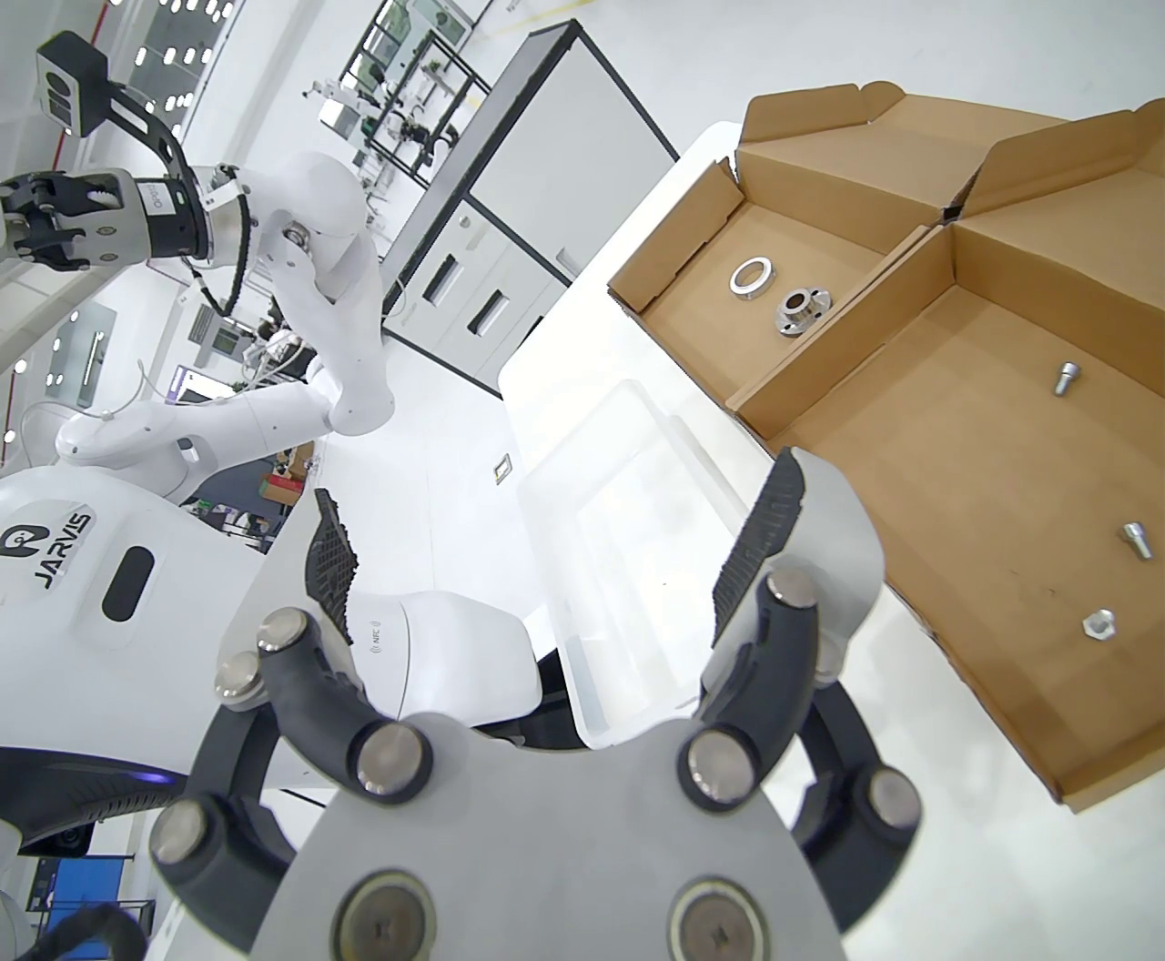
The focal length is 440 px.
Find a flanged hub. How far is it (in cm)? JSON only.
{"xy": [798, 309], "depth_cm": 42.7}
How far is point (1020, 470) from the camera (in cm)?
27.0
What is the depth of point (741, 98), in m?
1.802
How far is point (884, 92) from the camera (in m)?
0.522
